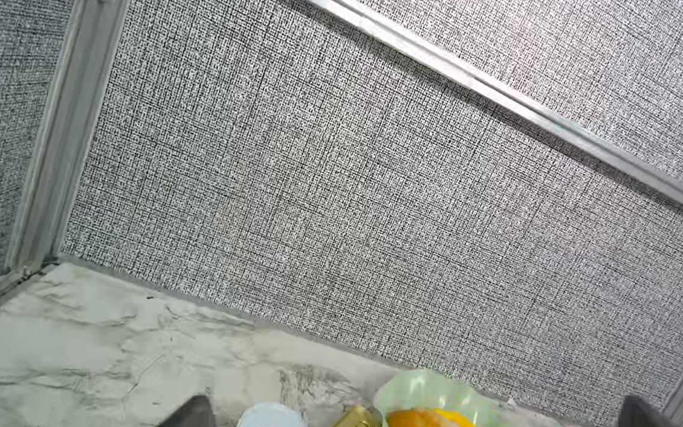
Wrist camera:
For this image, determine the depth of the surface at (310, 133). Measure in inches.

24

How far apart are the surface at (87, 369) and the surface at (38, 84) in real space, point to point in inches?

13

Which one is more distant from the lens: the surface at (649, 332) or the surface at (87, 369)?

surface at (649, 332)

Depth estimate for the surface at (38, 84), please. Measure in inches.

21

